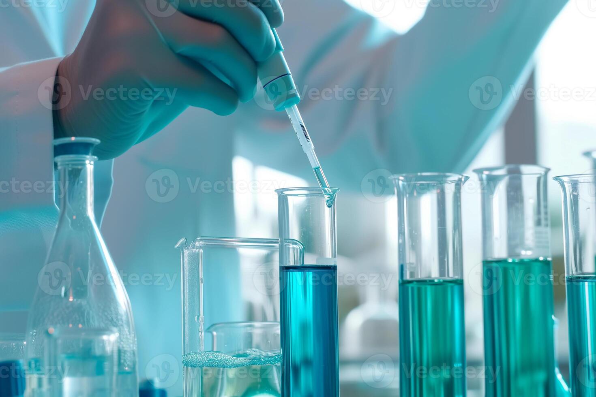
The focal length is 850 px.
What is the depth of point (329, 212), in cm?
30.8
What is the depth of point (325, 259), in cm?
30.5
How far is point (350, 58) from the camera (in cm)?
48.0
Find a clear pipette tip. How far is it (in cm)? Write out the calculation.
Location: (310, 152)
Endpoints: (291, 106), (332, 205)
Span in the image = sqrt((332 - 291)^2 + (205 - 106)^2) = 107 px
True span ≈ 4.4 cm
Depth = focal length * true span / span in the image = 850 * 4.4 / 107 = 35.0 cm
